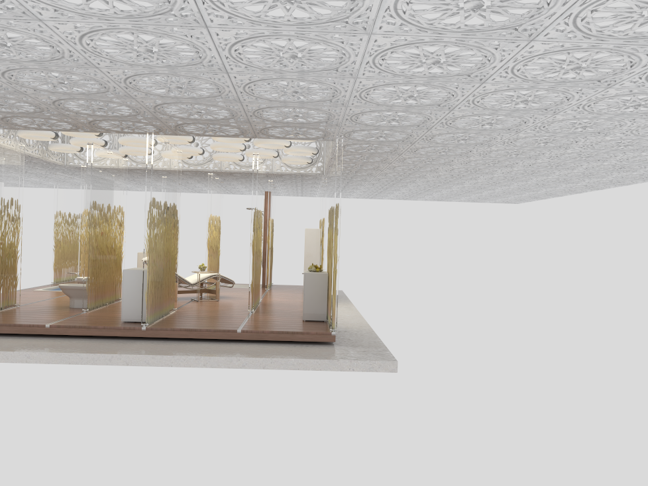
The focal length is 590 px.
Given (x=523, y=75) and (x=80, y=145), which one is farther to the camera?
(x=80, y=145)

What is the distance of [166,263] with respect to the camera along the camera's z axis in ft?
28.6

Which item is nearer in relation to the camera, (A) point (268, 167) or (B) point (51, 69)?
(B) point (51, 69)

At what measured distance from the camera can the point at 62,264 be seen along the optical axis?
1409 centimetres

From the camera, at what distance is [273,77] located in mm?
5741

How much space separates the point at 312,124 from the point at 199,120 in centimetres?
154

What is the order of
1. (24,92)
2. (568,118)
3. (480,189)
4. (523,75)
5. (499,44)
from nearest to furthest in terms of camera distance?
(499,44) < (523,75) < (24,92) < (568,118) < (480,189)

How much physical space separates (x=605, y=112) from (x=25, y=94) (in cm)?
668

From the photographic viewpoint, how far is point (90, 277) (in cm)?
905

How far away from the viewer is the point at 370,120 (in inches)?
300

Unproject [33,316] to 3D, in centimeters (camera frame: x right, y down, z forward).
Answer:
(-417, 105, 840)

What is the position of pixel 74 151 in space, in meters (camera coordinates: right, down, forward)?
(-5.55, -2.04, 13.03)

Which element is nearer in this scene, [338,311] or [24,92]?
[24,92]

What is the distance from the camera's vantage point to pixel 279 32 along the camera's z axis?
14.8ft

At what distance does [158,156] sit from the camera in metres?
8.00

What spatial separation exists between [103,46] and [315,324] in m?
4.88

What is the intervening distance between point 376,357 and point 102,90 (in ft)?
14.4

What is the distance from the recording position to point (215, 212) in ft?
44.0

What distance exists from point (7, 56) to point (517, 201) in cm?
1804

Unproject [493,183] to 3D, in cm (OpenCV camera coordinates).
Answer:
(424, -150, 1476)

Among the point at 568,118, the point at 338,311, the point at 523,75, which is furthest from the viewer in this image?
the point at 338,311

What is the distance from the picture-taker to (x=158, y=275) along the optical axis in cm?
820

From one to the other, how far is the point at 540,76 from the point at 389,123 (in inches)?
102
